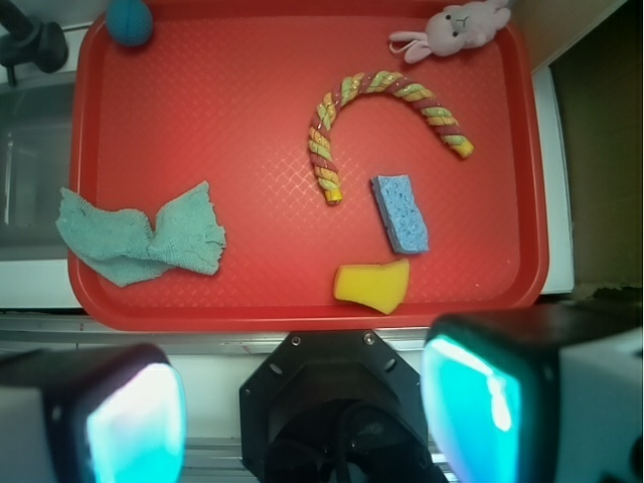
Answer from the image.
distance from camera to the spot at column 637, row 275 in cm? No need to be exact.
Answer: 24 cm
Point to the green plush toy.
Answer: not in the image
Could you tell me how far apart the spot at column 525, row 214 and the spot at column 275, row 111 really are in cm? No need to be exact.
Answer: 24 cm
Would you say the blue sponge near column 400, row 213 sits under 60 cm away from the camera? True or false?
Answer: true
